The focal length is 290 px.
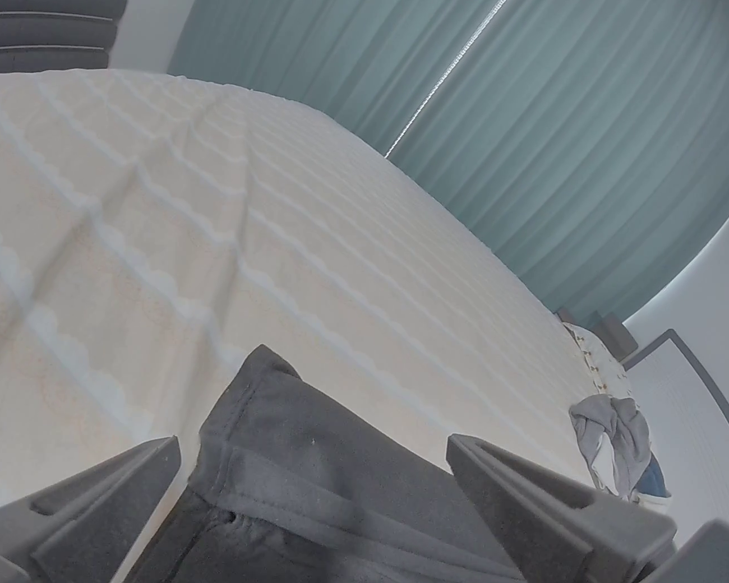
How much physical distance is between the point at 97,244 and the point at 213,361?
0.120 metres

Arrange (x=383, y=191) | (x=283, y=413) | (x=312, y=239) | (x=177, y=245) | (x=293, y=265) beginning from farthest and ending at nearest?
(x=383, y=191) → (x=312, y=239) → (x=293, y=265) → (x=177, y=245) → (x=283, y=413)

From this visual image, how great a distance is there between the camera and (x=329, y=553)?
118 millimetres

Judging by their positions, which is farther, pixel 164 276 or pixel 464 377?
pixel 464 377

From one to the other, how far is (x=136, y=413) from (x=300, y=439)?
93 mm

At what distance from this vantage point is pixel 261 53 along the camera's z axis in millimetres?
1312

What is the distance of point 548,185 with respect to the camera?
132.1 centimetres

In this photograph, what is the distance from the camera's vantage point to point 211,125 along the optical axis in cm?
39.1

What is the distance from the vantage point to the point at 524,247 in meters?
1.497

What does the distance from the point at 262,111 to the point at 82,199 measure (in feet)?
1.886

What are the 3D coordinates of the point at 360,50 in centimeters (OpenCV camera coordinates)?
(2.9, -121.1, 122.4)

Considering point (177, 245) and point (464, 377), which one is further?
point (464, 377)

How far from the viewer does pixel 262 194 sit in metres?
0.331

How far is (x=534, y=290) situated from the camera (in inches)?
62.36

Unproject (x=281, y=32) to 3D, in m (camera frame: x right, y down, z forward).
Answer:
(-0.390, -1.431, 1.234)

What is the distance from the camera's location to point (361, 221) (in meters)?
0.460

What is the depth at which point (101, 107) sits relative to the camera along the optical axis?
244 mm

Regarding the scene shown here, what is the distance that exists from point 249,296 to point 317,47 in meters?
1.660

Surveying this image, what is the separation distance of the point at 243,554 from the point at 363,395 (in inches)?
5.66

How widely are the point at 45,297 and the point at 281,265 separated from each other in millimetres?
192

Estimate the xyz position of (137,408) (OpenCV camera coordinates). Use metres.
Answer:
(-0.113, 0.060, 0.112)

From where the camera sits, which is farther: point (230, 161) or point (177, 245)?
point (230, 161)

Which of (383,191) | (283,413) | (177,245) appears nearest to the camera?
(283,413)
